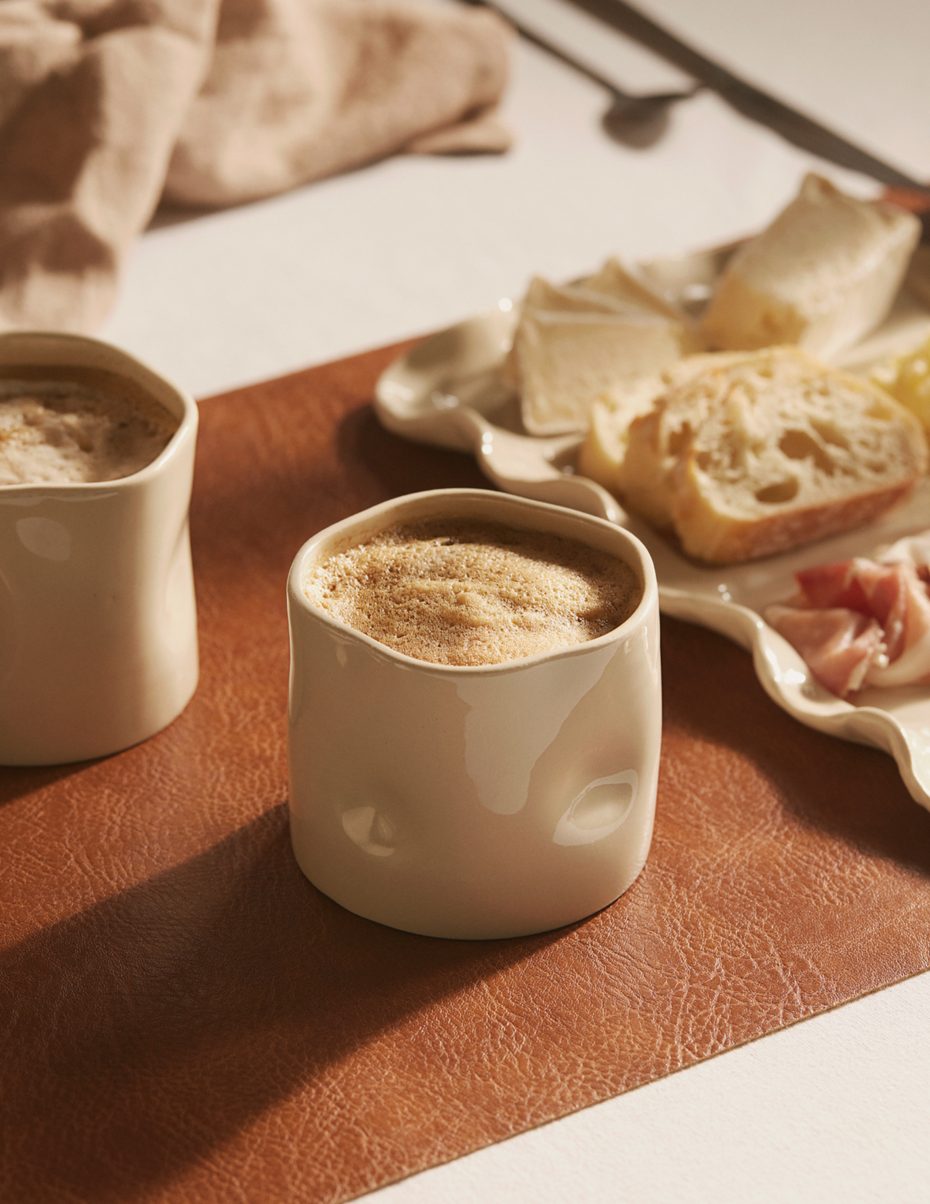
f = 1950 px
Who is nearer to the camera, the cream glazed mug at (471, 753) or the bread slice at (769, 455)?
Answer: the cream glazed mug
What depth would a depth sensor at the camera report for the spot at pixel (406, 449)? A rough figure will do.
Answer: 0.55 m
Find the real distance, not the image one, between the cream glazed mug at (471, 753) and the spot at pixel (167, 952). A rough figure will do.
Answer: 0.08 m
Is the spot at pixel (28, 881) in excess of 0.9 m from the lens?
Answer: no
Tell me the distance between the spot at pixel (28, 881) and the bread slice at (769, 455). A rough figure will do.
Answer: 0.22 m
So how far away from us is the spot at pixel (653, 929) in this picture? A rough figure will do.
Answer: 0.39 m
